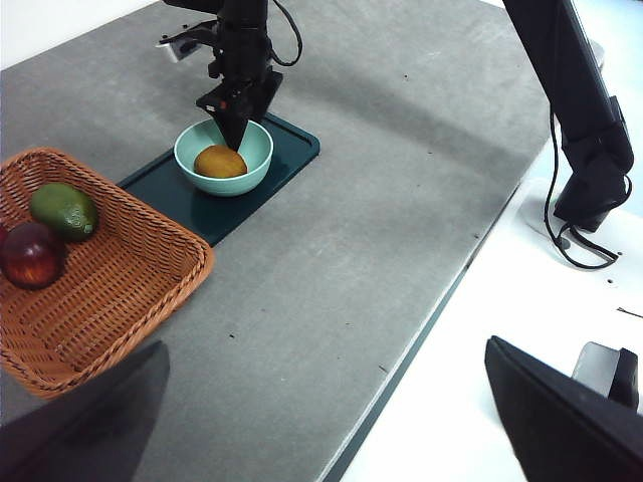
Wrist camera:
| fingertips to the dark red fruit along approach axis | 31.3 centimetres. |
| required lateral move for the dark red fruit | Left. |
